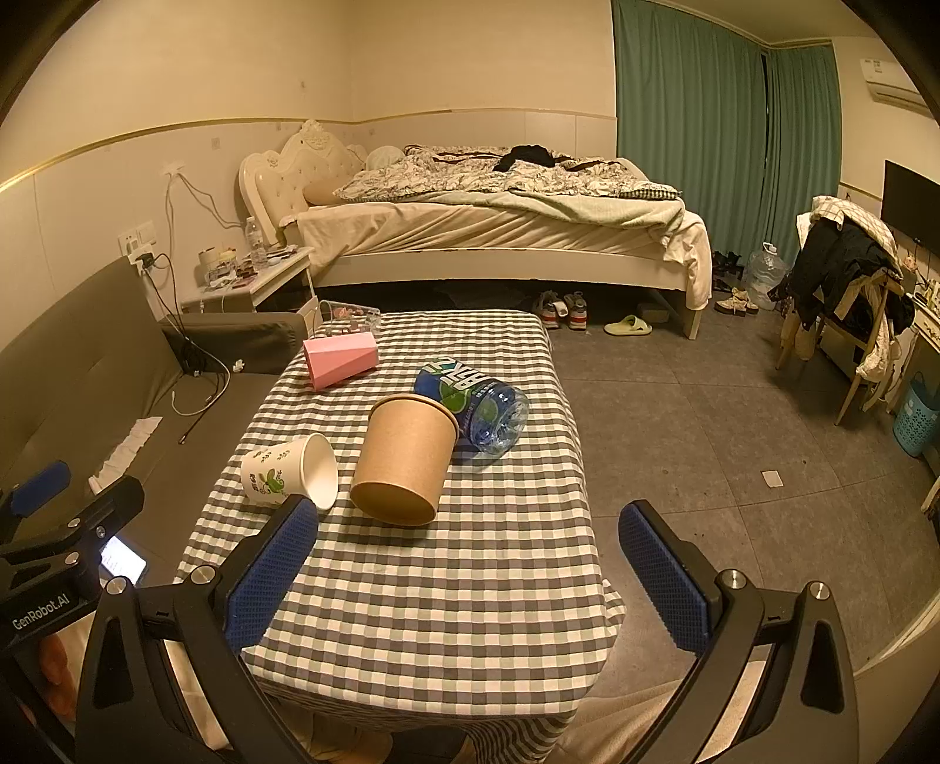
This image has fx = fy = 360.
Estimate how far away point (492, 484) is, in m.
0.34
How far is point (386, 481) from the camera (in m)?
0.26
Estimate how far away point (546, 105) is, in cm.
207.6
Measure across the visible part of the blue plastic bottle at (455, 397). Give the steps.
True size ≈ 12.1 cm
Opposite edges: (416, 378), (520, 430)
Size in the image = √((520 - 416)² + (430 - 378)²) = 116 px
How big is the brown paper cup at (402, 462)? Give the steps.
True size ≈ 11.4 cm
Opposite edges: (386, 521), (422, 396)
Size in the image = √((422 - 386)² + (521 - 396)²) = 130 px
